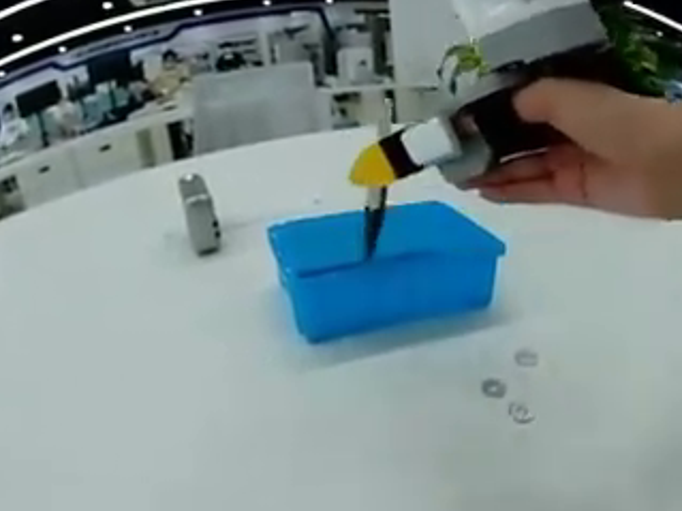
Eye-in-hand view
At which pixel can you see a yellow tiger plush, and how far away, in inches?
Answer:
This photo doesn't show any yellow tiger plush.
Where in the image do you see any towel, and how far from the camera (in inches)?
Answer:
No towel in view, so I can't say.
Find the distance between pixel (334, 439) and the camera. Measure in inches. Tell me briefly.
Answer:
I'd estimate 9.5 inches.
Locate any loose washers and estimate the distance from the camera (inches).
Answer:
(494, 388), 10.6 inches
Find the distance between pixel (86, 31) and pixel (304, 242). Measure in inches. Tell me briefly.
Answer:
Around 228.7 inches, point to point.
